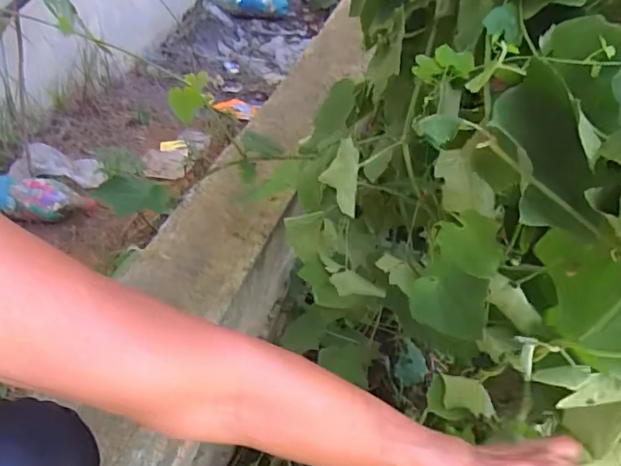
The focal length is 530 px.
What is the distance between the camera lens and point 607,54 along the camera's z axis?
0.298m

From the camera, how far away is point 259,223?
91.3 cm

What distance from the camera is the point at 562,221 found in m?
0.327

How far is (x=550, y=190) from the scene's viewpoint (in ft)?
1.066

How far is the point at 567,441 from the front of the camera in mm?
410

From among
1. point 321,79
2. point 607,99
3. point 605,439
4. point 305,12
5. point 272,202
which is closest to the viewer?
point 607,99

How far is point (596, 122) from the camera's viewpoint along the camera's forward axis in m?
0.316

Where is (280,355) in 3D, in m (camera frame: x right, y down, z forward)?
(-0.019, 0.075, 0.326)

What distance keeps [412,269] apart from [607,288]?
0.522 feet

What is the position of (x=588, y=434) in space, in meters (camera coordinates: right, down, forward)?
(0.209, 0.152, 0.399)

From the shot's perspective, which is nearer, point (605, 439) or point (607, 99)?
point (607, 99)

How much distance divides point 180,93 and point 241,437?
1.641 ft

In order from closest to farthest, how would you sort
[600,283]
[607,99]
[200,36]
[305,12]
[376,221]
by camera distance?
[607,99] < [600,283] < [376,221] < [200,36] < [305,12]

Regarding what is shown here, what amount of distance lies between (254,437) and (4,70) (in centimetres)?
122.2

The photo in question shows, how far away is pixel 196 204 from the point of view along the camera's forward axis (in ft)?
3.053

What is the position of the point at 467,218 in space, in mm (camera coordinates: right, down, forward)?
(117, -11, 396)

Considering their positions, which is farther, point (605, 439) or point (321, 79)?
point (321, 79)

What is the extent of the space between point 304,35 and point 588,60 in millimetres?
1780

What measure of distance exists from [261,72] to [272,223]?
0.990 meters

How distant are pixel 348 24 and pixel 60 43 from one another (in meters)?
0.731

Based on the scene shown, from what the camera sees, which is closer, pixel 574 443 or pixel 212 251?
pixel 574 443

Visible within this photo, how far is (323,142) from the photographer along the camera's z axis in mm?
518

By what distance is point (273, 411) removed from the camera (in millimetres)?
313
